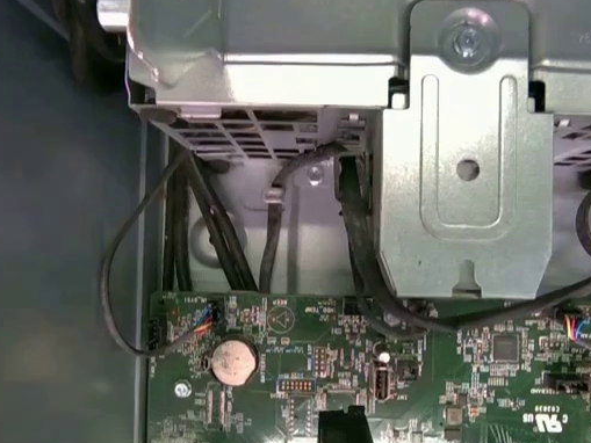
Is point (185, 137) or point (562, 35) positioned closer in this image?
point (562, 35)

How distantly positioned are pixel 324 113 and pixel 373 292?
0.187ft

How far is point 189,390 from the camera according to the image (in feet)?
0.683

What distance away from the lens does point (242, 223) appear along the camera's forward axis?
22.9cm

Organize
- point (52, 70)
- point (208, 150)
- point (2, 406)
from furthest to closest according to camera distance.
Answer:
point (208, 150) > point (52, 70) > point (2, 406)

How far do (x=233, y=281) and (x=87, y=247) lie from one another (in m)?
0.075

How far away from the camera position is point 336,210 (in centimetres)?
22.4

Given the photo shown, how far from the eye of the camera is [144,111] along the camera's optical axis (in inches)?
5.65

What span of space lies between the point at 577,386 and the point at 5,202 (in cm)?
22.4

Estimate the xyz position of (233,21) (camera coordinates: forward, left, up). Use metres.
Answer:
(0.132, 0.017, 0.056)

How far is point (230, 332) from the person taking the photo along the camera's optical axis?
0.688 feet

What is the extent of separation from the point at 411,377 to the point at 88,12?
0.179m

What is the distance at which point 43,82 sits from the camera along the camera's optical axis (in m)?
0.136

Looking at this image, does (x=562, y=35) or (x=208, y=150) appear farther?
(x=208, y=150)

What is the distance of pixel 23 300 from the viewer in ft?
0.418

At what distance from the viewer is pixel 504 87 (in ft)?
0.416

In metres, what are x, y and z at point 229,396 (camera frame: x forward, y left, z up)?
(0.208, 0.030, -0.080)

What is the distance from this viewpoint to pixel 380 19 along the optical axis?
0.130 meters

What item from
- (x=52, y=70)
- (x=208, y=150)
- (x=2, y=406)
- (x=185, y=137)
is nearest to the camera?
(x=2, y=406)

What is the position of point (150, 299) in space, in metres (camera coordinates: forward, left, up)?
(0.211, 0.066, -0.036)

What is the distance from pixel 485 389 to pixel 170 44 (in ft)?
0.629

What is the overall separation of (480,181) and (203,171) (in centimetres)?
13.3

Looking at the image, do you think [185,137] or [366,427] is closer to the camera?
[366,427]
